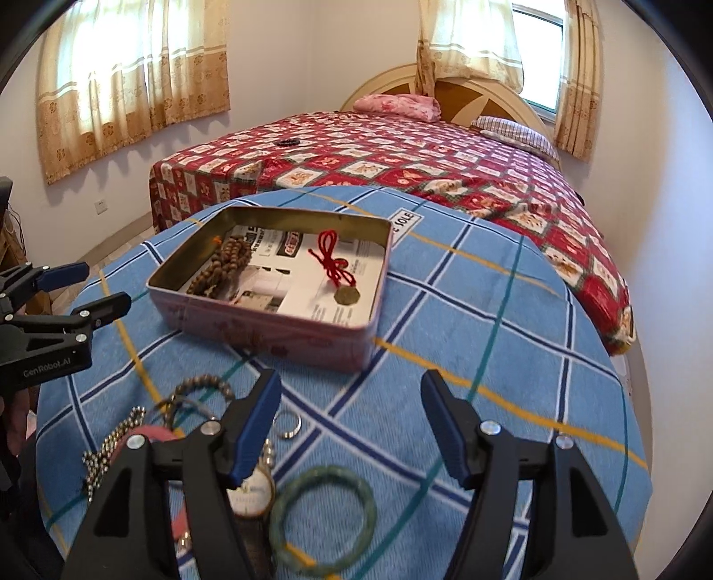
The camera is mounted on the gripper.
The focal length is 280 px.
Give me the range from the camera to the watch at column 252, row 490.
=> 11.8 cm
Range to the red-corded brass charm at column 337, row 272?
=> 24.9 cm
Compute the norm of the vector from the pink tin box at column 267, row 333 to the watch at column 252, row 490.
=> 10.4 cm
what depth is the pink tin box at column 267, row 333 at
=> 18.0 cm
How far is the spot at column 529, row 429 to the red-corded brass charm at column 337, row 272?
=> 20.9 cm
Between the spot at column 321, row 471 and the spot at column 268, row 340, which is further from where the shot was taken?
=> the spot at column 268, row 340
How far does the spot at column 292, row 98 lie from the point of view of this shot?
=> 209.8 cm
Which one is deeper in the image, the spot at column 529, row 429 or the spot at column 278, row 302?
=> the spot at column 278, row 302
